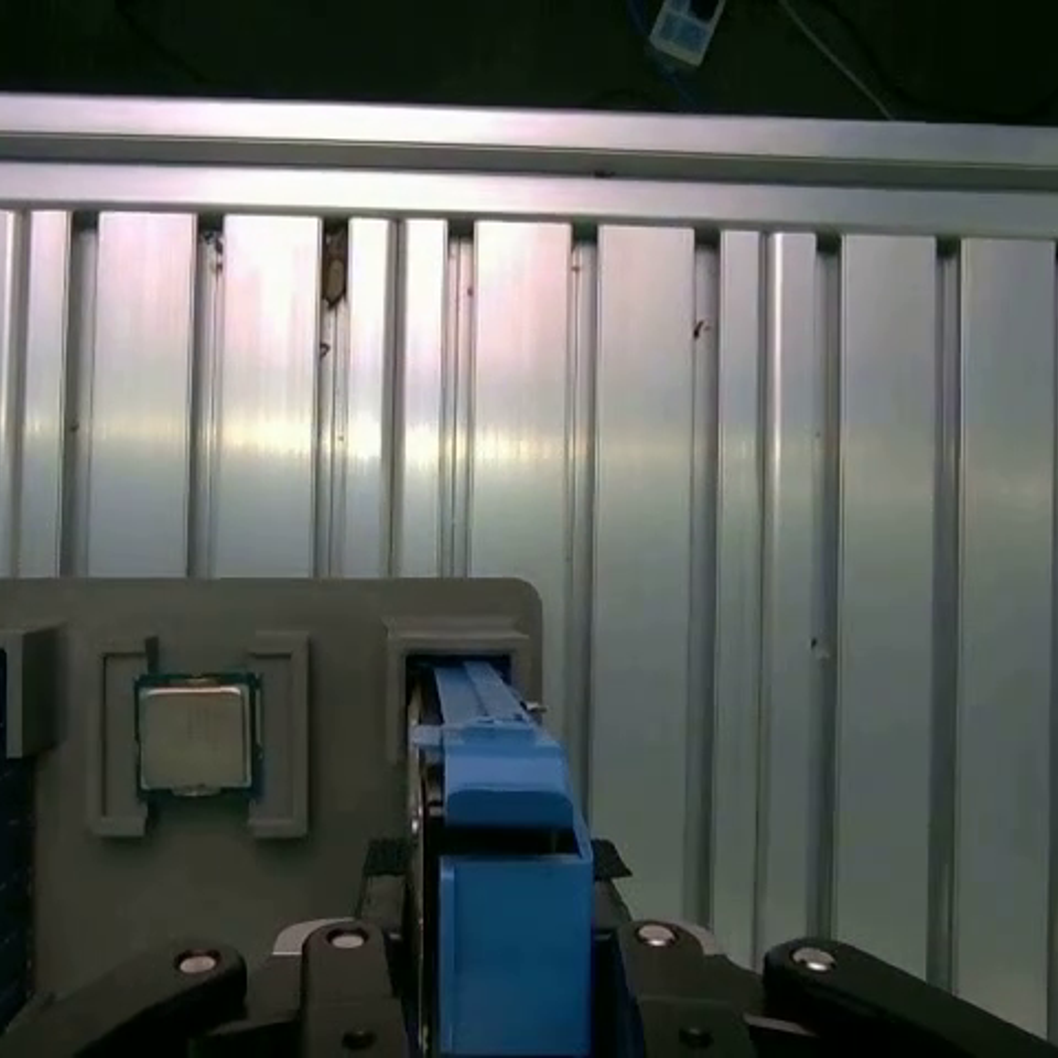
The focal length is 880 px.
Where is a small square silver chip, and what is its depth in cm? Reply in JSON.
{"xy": [195, 721], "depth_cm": 25.3}
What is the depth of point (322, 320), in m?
0.282
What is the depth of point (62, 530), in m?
0.274
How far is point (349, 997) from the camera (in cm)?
9.6
